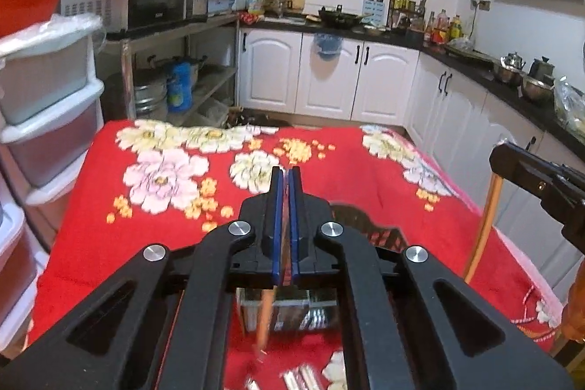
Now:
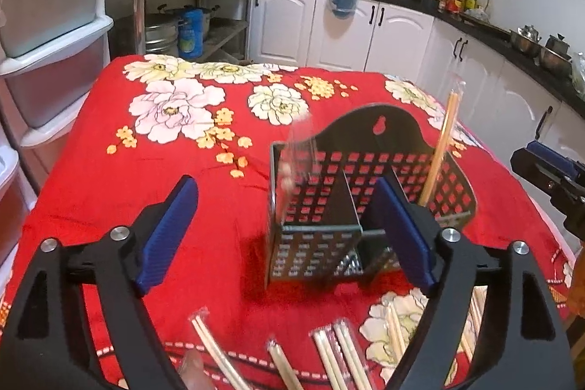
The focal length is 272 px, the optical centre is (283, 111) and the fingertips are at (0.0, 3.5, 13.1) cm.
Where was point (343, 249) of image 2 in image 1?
[306, 308]
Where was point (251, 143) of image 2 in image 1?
[232, 212]
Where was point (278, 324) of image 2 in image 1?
[254, 367]
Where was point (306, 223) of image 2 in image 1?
[275, 285]
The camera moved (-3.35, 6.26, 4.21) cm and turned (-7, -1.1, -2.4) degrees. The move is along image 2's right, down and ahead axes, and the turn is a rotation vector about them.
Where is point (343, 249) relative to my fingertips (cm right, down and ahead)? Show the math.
In image 1: (306, 308)
Lens distortion: too large to triangulate
Depth by eye: about 18.6 cm
Right of the camera: about 4.6 cm
Down from the camera: about 10.6 cm
From the fingertips = (right, down, depth) - fingertips = (4.6, 10.6, 18.6) - (0.0, 3.5, 13.1) = (4.6, 7.1, 5.5) cm
Would the fingertips close on that exact spot? no
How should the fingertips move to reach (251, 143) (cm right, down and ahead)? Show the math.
In image 1: (232, 212)
Lens distortion: too large to triangulate
Depth by eye: about 38.9 cm
Right of the camera = (x - centre x) * depth / focal length = (251 - 283) * 38.9 / 272 = -4.6 cm
Down from the camera = (y - centre y) * depth / focal length = (143 - 111) * 38.9 / 272 = 4.6 cm
From the fingertips = (right, down, depth) - fingertips = (-4.6, 4.6, 38.9) - (0.0, 3.5, 13.1) = (-4.6, 1.1, 25.8) cm
Would the fingertips close on that exact spot? no
